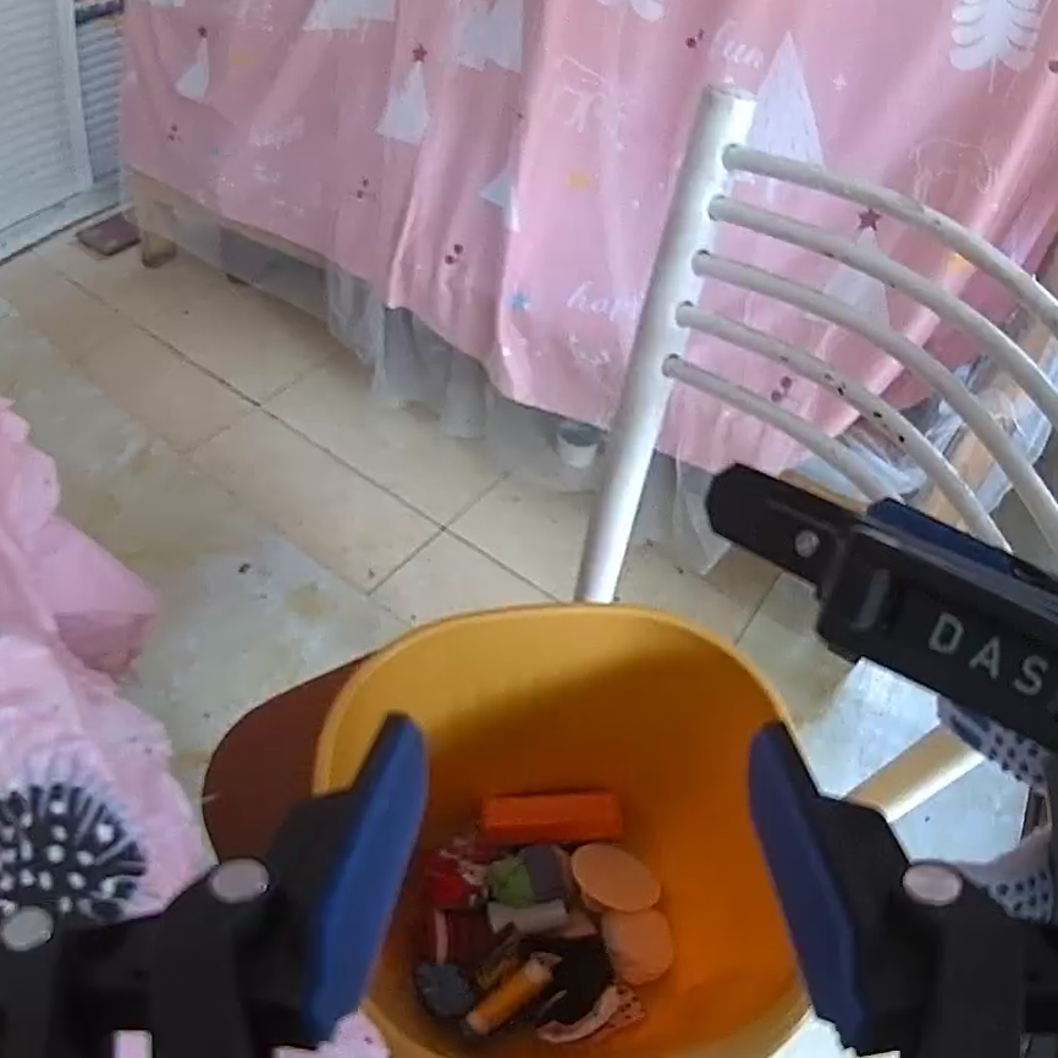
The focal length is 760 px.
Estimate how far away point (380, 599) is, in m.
1.132
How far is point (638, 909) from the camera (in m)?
0.449
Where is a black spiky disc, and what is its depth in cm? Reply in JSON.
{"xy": [55, 854], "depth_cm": 14.1}
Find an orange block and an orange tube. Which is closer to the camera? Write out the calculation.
Orange block: pixel (550, 814), depth ≈ 46.7 cm
Orange tube: pixel (507, 1001), depth ≈ 39.5 cm
Depths: 39.5 < 46.7
Closer: orange tube
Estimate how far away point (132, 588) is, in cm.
40.2
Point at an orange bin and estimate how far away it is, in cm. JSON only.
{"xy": [672, 695], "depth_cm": 39.0}
